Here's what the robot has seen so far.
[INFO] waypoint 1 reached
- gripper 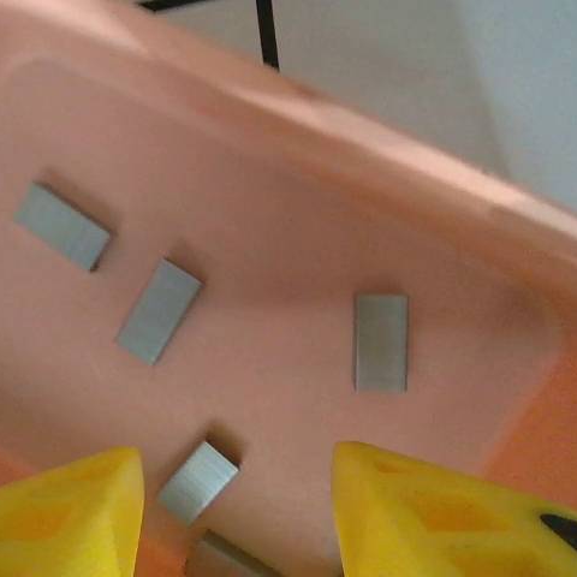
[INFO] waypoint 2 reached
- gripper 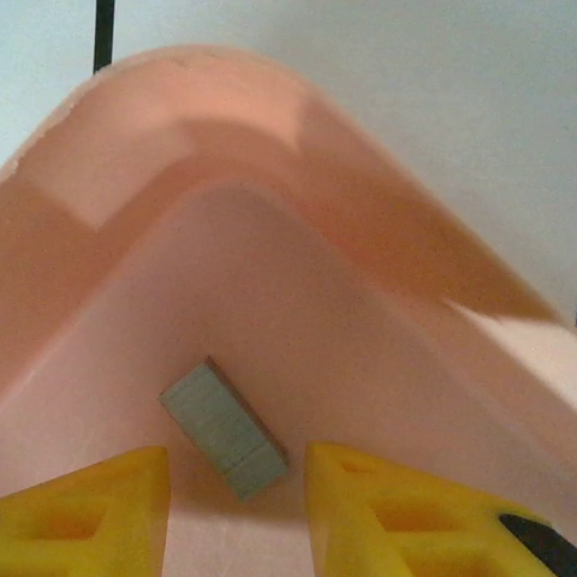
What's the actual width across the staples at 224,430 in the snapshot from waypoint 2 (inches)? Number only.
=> 0.5
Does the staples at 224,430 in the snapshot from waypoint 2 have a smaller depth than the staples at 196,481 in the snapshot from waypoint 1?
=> yes
